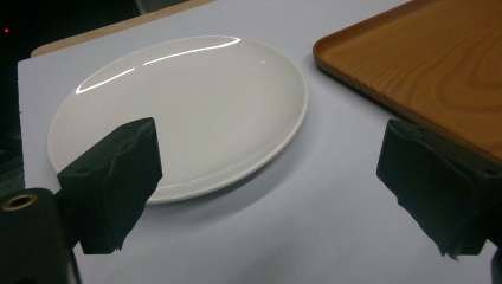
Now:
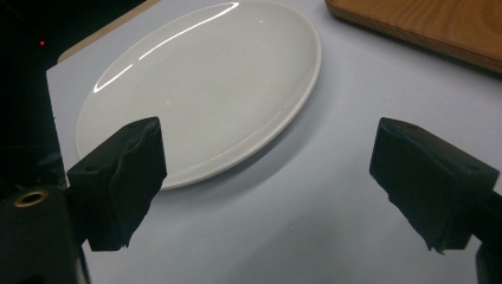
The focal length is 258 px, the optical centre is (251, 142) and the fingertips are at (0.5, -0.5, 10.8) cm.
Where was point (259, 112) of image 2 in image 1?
[246, 142]
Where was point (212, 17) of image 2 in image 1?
[211, 46]
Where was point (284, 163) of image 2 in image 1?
[266, 193]
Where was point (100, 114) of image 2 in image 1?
[79, 116]
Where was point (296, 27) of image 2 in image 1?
[287, 71]
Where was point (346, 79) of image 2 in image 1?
[326, 125]
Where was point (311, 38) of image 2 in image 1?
[300, 84]
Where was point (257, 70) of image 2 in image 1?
[248, 103]
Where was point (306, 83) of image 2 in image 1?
[292, 122]
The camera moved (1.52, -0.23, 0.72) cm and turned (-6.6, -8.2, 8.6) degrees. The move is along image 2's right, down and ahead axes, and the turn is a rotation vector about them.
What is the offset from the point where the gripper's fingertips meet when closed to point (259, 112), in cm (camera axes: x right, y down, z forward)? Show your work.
In image 1: (246, 142)
Lens distortion: small
Without the rotation = (246, 142) rotated by (6.6, 8.2, -8.6) degrees = (281, 110)
Disparity in x = 281 − 259 = 22 px
Pixels from centre = 281 − 251 = 30 px
Depth = (focal length × move right − pixels from centre × move ahead) ÷ disparity = (258 × 1.52 − 30 × 0.72) ÷ 22 = (392.16 − 21.6) ÷ 22 = 370.56 ÷ 22 = 16.8 cm
Right of the camera = (x − centre x) × depth ÷ focal length = (259 − 251) × 16.8 ÷ 258 = 0.5 cm
Down from the camera = (y − centre y) × depth ÷ focal length = (112 − 142) × 16.8 ÷ 258 = -2.0 cm
Offset = (right, down, depth) − fingertips = (0.5, -2.0, 16.8) − (0.5, -0.5, 10.8) = (0.0, -1.5, 6.0) cm
Would closing now pinch that exact spot? no
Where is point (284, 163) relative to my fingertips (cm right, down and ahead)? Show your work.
In image 1: (266, 193)
Lens distortion: small
Without the rotation = (266, 193) rotated by (6.6, 8.2, -8.6) degrees = (308, 158)
Disparity in x = 308 − 284 = 24 px
Pixels from centre = 308 − 251 = 57 px
Depth = (focal length × move right − pixels from centre × move ahead) ÷ disparity = (258 × 1.52 − 57 × 0.72) ÷ 24 = (392.16 − 41.04) ÷ 24 = 351.12 ÷ 24 = 14.6 cm
Right of the camera = (x − centre x) × depth ÷ focal length = (284 − 251) × 14.6 ÷ 258 = 1.9 cm
Down from the camera = (y − centre y) × depth ÷ focal length = (163 − 142) × 14.6 ÷ 258 = 1.2 cm
Offset = (right, down, depth) − fingertips = (1.9, 1.2, 14.6) − (0.5, -0.5, 10.8) = (1.4, 1.7, 3.8) cm
Would closing now pinch that exact spot? no
